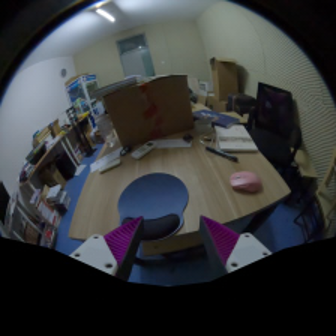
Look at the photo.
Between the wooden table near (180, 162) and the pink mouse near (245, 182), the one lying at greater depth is the wooden table.
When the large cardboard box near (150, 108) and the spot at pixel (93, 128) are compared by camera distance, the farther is the spot at pixel (93, 128).
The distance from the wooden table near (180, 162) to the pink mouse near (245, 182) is 25.5 cm.
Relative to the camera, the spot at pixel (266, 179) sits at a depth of 35.6 cm.
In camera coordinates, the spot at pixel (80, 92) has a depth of 235.1 cm.
